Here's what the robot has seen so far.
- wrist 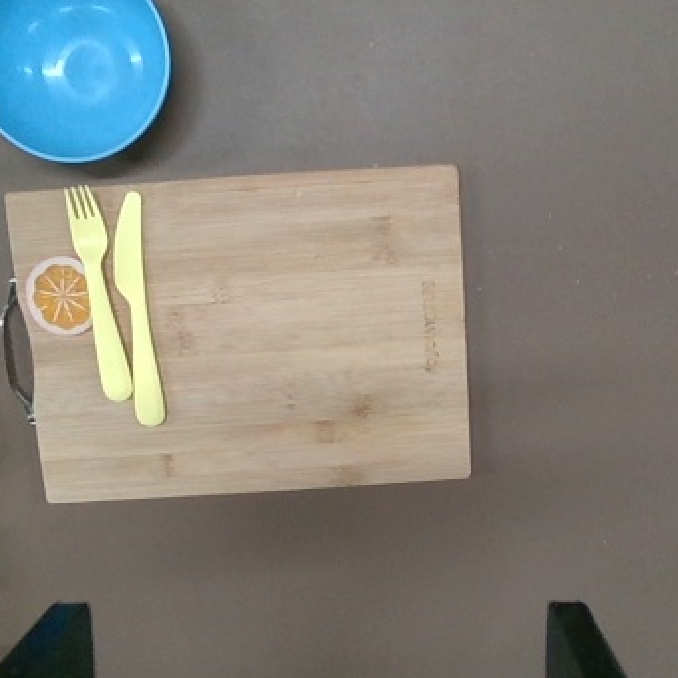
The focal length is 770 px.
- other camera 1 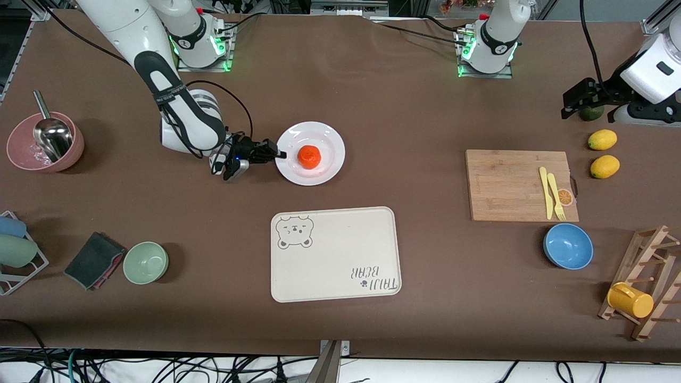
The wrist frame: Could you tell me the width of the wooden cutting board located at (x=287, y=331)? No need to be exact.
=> roughly 321 mm
